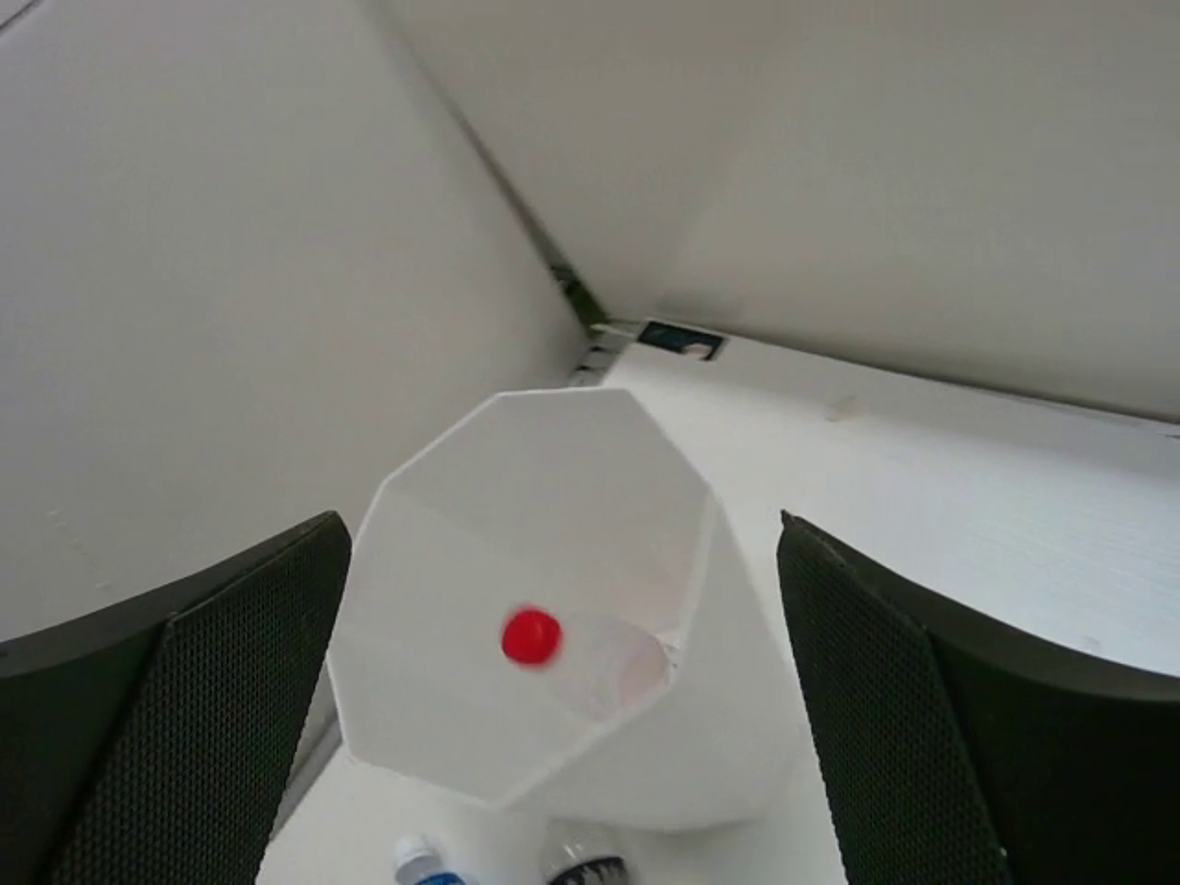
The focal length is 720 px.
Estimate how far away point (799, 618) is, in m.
0.13
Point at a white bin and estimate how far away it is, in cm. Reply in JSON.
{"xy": [555, 498], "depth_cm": 45.8}
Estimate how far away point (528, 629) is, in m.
0.39
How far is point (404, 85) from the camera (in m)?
0.64
